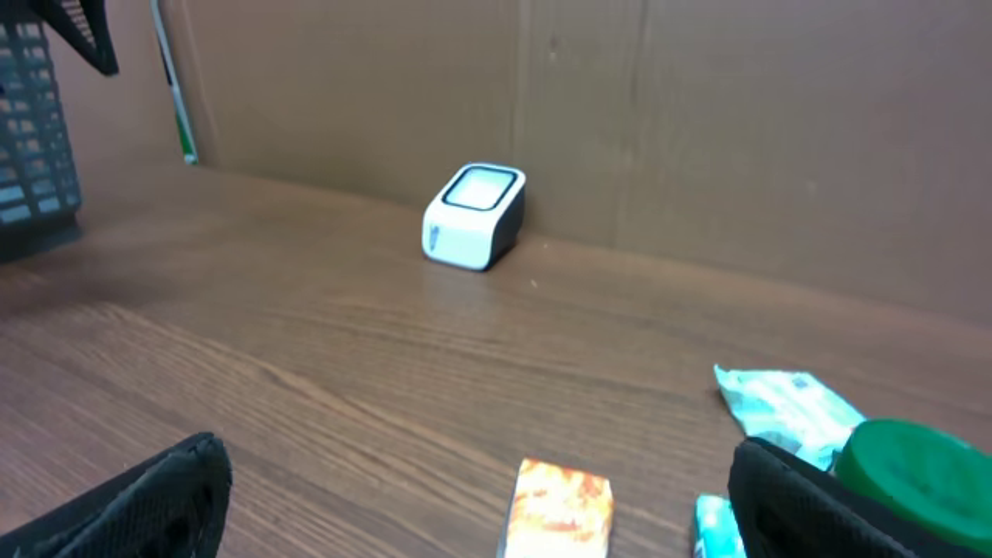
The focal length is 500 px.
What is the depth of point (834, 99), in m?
0.474
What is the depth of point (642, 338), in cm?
45.4
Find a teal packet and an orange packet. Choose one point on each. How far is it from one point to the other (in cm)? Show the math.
Teal packet: pixel (786, 409), depth ≈ 33.8 cm
Orange packet: pixel (560, 518), depth ≈ 25.9 cm
Difference across the image ≈ 16.8 cm
Depth difference = 33.8 − 25.9 = 7.9 cm
Distance = √(difference across the image² + depth difference²) = √(16.8² + 7.9²) = 18.6 cm
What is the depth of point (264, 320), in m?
0.469
